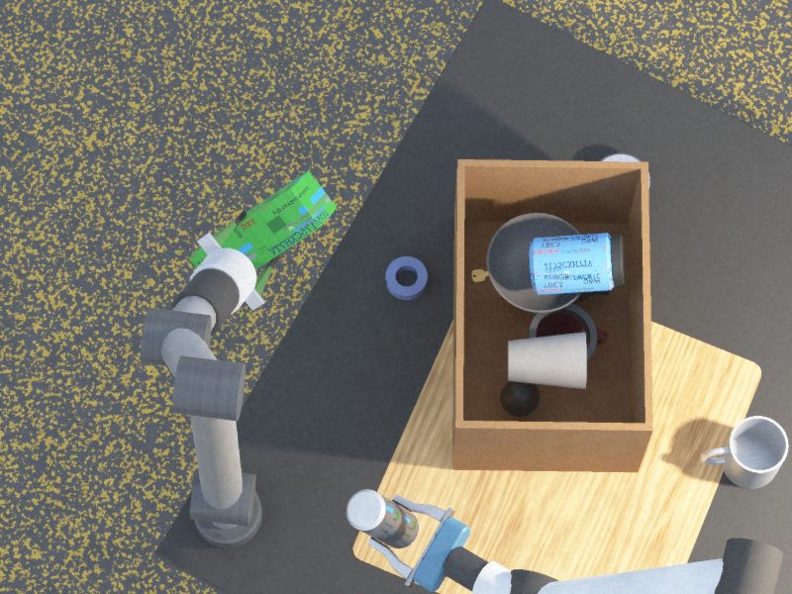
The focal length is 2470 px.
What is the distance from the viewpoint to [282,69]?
456.6 cm

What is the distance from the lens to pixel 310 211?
3337 mm

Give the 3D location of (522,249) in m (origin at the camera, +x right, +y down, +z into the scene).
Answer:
(0.175, -0.065, 3.416)

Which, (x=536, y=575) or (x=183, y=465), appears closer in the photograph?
(x=536, y=575)

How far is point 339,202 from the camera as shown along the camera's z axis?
14.705 feet

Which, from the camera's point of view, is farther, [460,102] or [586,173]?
[460,102]

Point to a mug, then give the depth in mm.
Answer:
(751, 452), 3458 mm

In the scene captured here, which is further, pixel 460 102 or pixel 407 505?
pixel 460 102

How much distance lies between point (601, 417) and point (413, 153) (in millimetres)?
480

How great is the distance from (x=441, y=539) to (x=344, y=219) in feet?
4.652

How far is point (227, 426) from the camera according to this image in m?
3.066

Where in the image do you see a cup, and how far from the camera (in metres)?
(548, 360), 3.300 metres

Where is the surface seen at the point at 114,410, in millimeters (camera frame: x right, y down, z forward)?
(-498, 200, 4358)

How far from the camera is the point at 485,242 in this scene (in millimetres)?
3559

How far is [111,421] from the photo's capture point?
4.352m

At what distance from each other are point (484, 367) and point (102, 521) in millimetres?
1059

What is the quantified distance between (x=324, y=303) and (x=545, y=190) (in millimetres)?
361

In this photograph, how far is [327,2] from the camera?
4.609 meters

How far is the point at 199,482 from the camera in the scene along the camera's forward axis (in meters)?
3.303
